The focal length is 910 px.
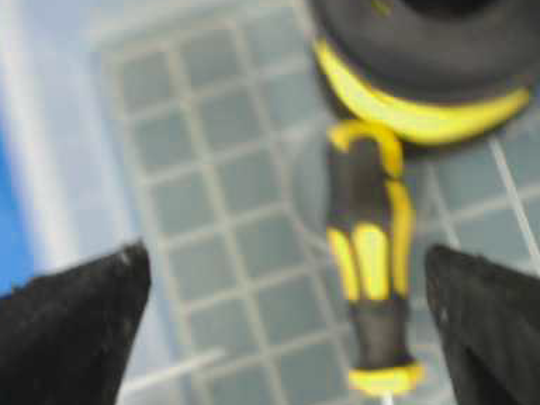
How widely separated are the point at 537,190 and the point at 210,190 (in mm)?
119

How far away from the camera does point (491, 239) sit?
0.324m

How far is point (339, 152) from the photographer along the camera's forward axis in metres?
0.314

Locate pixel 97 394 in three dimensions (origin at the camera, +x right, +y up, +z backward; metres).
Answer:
(-0.025, -0.027, -0.130)

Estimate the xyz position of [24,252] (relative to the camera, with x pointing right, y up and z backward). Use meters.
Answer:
(-0.090, -0.018, -0.340)

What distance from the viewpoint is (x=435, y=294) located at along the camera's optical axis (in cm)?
14.5

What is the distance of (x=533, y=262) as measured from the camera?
1.055ft

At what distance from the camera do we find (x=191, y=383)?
13.13 inches

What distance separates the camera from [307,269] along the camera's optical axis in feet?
1.081

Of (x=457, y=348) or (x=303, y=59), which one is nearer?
(x=457, y=348)

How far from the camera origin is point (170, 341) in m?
0.336

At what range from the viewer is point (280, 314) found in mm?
331

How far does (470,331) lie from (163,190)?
0.228m

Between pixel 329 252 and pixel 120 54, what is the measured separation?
0.109 m

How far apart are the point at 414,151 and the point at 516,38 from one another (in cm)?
7.9

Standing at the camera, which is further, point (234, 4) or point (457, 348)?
point (234, 4)
